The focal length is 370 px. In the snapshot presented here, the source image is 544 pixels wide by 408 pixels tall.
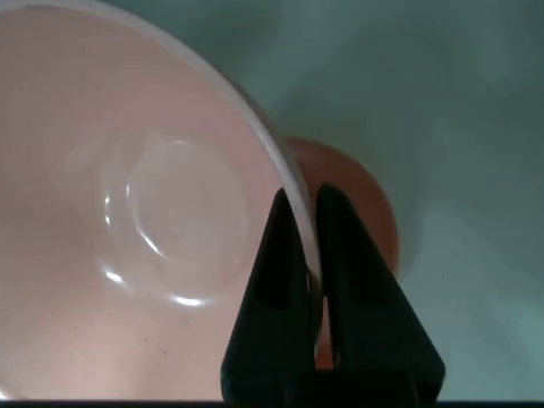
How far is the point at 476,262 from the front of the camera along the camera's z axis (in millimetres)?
153

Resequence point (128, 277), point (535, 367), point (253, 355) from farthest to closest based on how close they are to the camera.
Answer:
point (128, 277) > point (535, 367) > point (253, 355)

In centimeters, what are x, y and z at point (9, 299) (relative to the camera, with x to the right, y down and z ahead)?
(-10.4, 3.8, 14.8)

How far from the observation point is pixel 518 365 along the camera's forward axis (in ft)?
0.435

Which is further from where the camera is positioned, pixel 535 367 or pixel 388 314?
pixel 535 367

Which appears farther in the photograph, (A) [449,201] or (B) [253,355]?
(A) [449,201]

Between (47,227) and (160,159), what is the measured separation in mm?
56

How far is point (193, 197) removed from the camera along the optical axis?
0.518 ft

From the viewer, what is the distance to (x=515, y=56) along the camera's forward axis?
0.203 metres

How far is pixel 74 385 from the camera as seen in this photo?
0.148 metres

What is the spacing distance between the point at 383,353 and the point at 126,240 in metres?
0.135

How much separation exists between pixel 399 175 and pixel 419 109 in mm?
48

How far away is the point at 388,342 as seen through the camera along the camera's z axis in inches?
2.67

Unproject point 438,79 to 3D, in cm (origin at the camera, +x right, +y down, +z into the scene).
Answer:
(9.9, -7.3, 21.3)

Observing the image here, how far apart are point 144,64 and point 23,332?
0.380ft

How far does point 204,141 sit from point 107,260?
73 millimetres

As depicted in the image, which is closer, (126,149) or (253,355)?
(253,355)

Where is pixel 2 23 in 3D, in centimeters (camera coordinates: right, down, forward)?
(-7.0, -4.8, 9.8)

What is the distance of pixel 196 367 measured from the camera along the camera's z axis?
15.0 centimetres

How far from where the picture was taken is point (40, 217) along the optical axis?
15.7cm

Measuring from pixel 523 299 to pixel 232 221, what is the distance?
0.395 feet

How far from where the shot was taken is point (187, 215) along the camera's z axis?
16.0 centimetres

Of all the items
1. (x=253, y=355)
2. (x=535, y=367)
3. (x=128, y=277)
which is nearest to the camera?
(x=253, y=355)
